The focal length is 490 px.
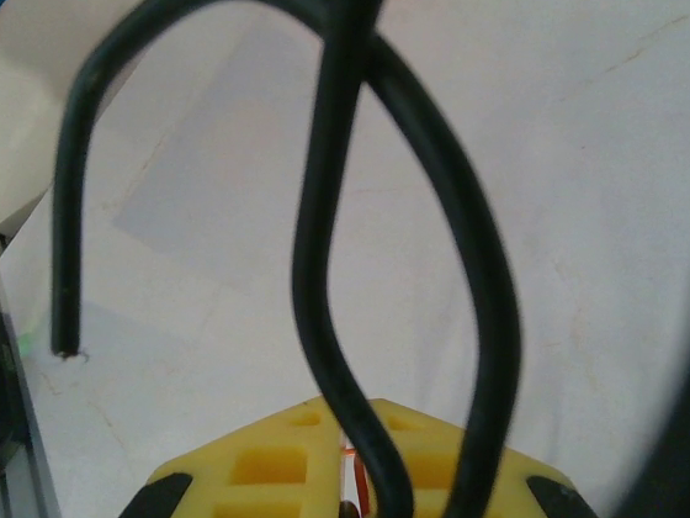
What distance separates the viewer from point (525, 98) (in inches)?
8.50

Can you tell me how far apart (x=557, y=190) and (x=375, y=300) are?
0.290ft

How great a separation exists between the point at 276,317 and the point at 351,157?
0.318 feet

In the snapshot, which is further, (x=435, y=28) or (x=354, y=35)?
(x=435, y=28)

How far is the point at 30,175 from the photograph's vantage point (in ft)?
2.132

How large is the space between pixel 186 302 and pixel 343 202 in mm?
122

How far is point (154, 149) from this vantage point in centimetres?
43.8

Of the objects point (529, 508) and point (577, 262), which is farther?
point (577, 262)

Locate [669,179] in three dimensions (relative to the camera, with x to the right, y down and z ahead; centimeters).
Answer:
(11.3, -2.8, 16.4)

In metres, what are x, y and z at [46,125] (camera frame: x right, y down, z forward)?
(-0.396, -0.177, 0.637)

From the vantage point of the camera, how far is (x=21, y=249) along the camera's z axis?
53.4 centimetres

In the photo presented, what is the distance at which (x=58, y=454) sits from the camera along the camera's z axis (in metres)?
0.316

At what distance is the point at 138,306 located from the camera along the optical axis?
13.22 inches

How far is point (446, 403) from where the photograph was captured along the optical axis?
7.00 inches

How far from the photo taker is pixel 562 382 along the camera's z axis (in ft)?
0.518

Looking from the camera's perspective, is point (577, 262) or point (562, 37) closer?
point (577, 262)

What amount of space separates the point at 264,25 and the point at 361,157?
8.91 inches
